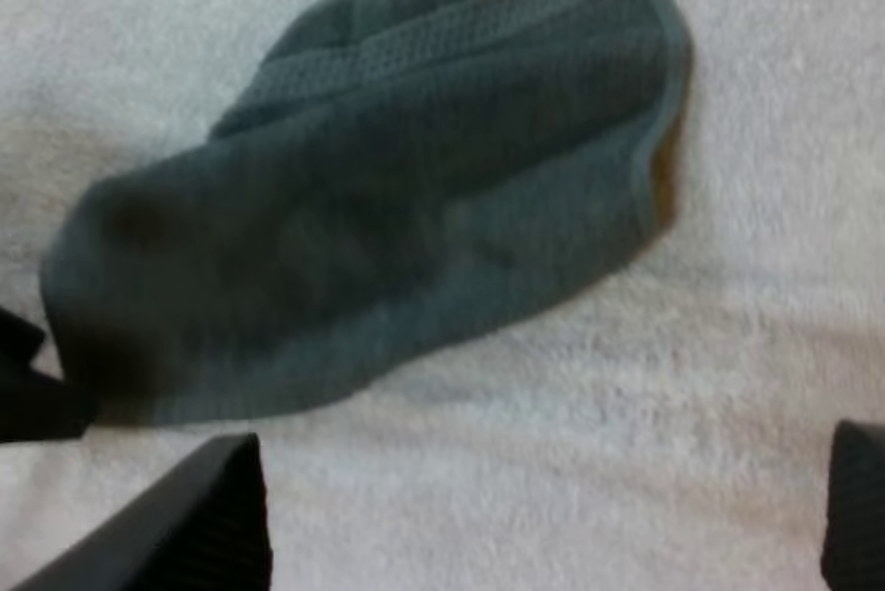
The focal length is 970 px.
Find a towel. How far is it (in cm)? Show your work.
Location: (416, 199)
Edges: (44, 308), (685, 27)
Size in the image = √((685 − 44)² + (308 − 27)²) = 700 px
True size ≈ 32.9 cm
Distance from the camera = focal length × true size / size in the image = 970 × 32.9 / 700 = 45.6 cm
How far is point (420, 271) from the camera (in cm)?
43.2
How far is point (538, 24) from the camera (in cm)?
43.8
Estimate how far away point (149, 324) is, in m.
0.46
